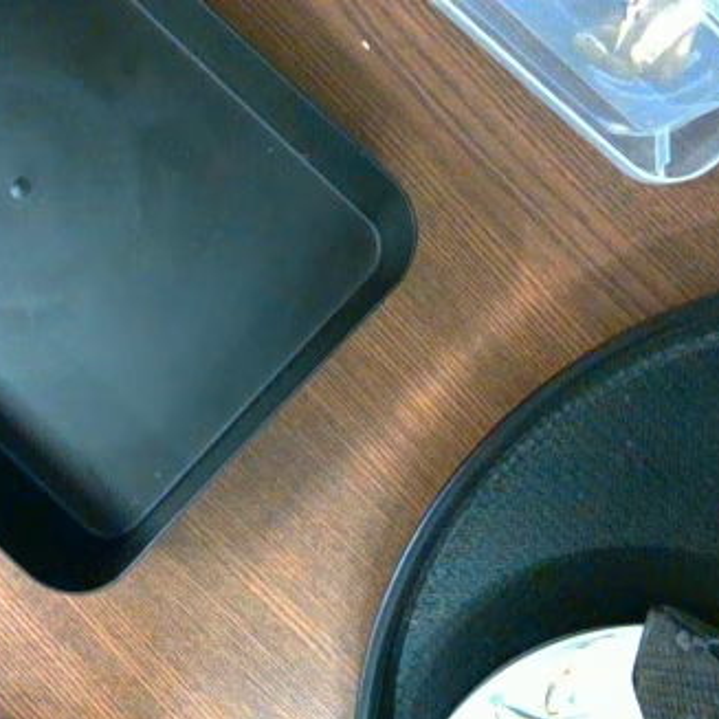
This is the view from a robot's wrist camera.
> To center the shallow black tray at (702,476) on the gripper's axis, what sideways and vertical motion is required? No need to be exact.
16 centimeters to the right, then 8 centimeters down.
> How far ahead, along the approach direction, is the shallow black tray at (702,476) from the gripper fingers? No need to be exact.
Roughly 16 centimeters.
